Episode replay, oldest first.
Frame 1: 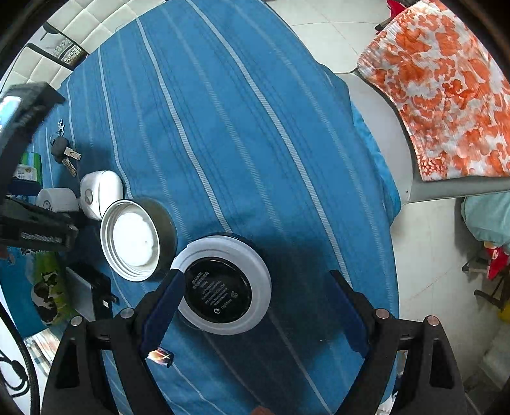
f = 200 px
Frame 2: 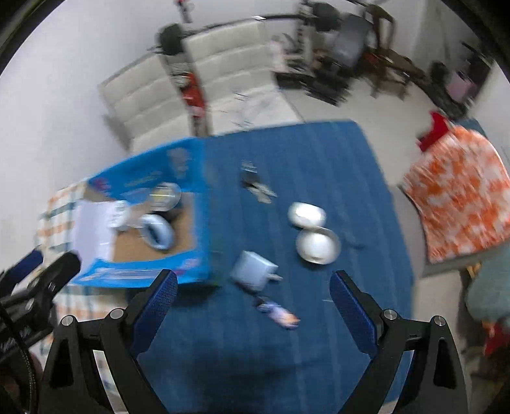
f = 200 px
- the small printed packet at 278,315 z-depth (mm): 295
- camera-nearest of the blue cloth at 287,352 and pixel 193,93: blue cloth at 287,352
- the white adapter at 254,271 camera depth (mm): 312
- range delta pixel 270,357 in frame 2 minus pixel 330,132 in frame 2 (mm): -153
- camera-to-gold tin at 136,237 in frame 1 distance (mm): 131
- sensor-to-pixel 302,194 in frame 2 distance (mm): 378
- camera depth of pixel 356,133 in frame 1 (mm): 135
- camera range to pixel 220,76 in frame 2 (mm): 853
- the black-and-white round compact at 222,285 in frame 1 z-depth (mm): 122
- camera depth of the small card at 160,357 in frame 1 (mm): 151
